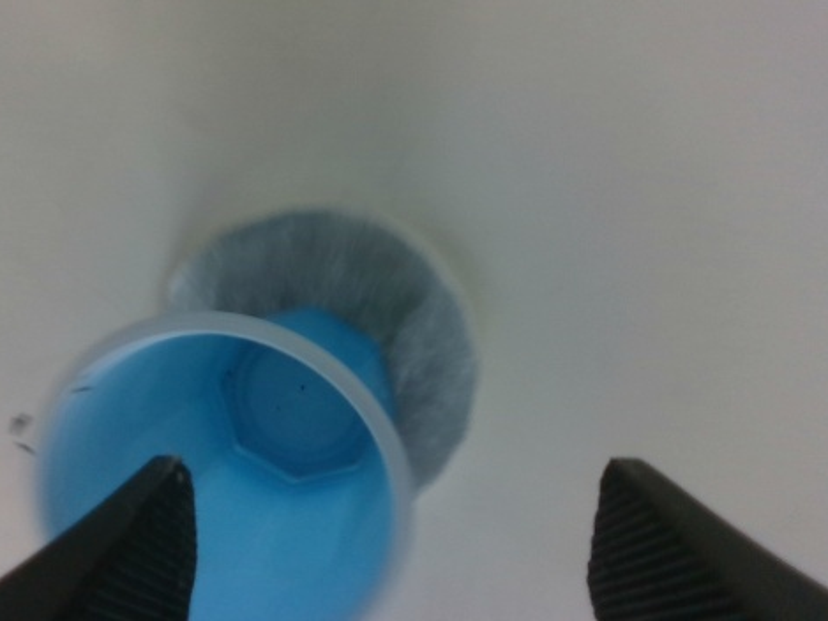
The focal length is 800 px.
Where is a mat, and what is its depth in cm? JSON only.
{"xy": [408, 321], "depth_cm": 20.2}
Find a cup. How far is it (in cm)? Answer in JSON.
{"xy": [228, 448], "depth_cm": 21.7}
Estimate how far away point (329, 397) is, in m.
0.21
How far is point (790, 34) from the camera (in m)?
0.18
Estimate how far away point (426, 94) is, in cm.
19.5
